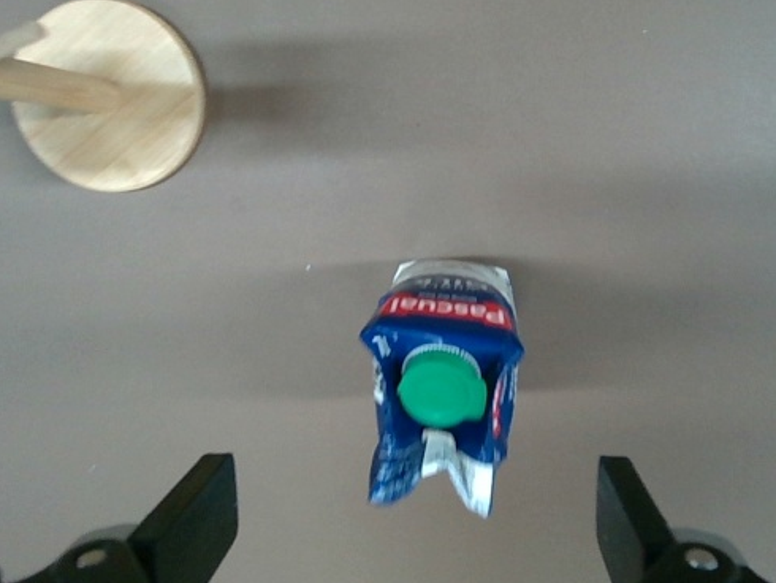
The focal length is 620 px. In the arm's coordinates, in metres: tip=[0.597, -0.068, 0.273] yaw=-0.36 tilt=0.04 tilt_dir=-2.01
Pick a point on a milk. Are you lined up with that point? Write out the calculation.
Milk: pixel (442, 381)
Where the gripper would land: (429, 392)
Offset right in the image ≈ 0.006 m
Offset up in the image ≈ 0.004 m
Image right, in the arm's axes = (cos(yaw), sin(yaw)) = (cos(-0.36), sin(-0.36)) = (0.936, -0.352)
Image up, in the arm's axes = (-sin(yaw), cos(yaw)) = (0.352, 0.936)
Move = offset right · image right + offset up · image up = 0.006 · (0.936, -0.352) + 0.004 · (0.352, 0.936) = (0.007, 0.002) m
Goal = tip + move = (0.597, -0.068) + (0.007, 0.002) = (0.604, -0.066) m
Length of the move = √(0.007² + 0.002²) = 0.007 m
Lined up (within 0.02 m)? 0.007 < 0.02, so yes
